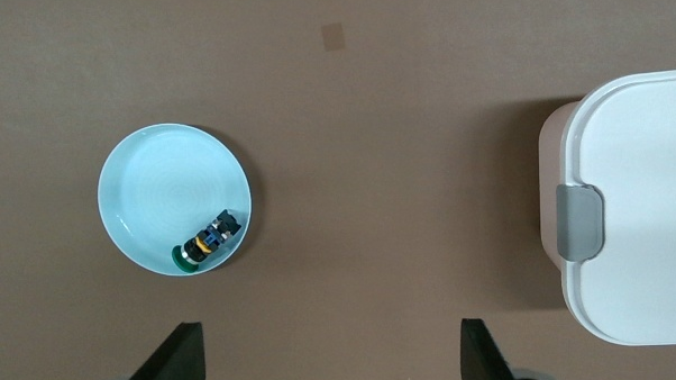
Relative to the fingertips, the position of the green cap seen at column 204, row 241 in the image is higher.
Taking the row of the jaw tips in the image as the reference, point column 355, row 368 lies below it.
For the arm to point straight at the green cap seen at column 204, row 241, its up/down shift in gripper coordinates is 56 mm down.
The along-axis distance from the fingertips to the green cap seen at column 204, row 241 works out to 330 mm.
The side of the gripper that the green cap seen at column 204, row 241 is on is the left.
